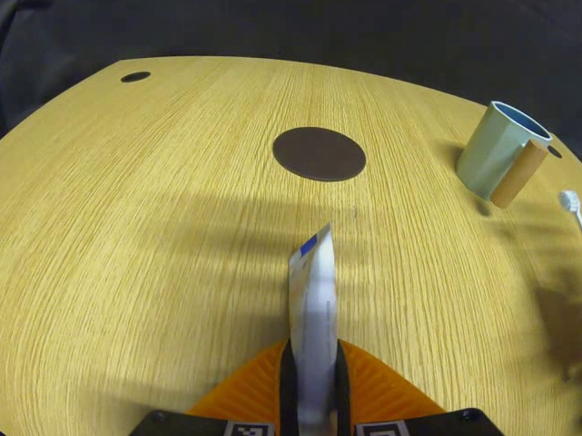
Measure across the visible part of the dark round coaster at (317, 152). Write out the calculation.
True size ≈ 9.2 cm
Opposite edges: (273, 142), (364, 165)
Size in pixels = √((364 - 273)² + (165 - 142)²) = 94 px
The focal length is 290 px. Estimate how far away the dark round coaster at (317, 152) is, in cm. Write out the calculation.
Distance from the camera = focal length × true size / size in pixels = 290 × 9.2 / 94 = 28.4 cm
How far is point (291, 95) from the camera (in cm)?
36.6
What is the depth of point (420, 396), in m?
0.085
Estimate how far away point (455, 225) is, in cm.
23.9
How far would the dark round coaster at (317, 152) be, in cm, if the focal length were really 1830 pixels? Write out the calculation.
Distance from the camera = focal length × true size / size in pixels = 1830 × 9.2 / 94 = 179.1 cm
